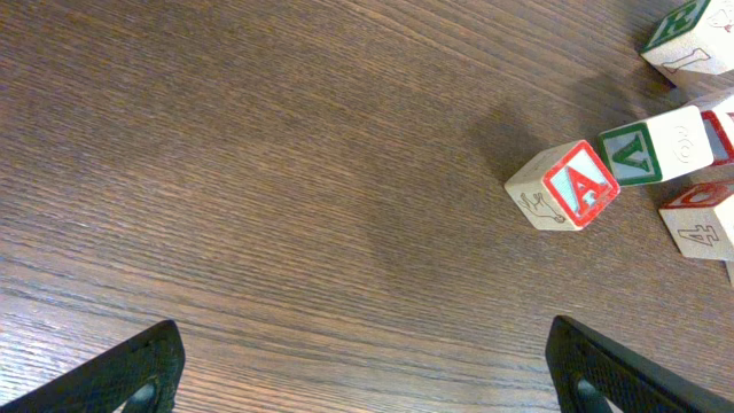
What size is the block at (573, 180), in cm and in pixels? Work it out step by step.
True size: about 4.1 cm
Edges: (526, 216), (600, 161)
Apparent size = sqrt((600 - 526)^2 + (216 - 161)^2) = 92 px
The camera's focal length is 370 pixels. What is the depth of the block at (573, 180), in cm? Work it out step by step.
Distance from the camera = focal length * true size / apparent size = 370 * 4.1 / 92 = 16.5 cm
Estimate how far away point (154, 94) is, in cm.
16.2
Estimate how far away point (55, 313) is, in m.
0.151
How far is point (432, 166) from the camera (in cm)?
18.3
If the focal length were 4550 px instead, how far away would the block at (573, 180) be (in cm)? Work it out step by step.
Distance from the camera = focal length * true size / apparent size = 4550 * 4.1 / 92 = 202.8 cm
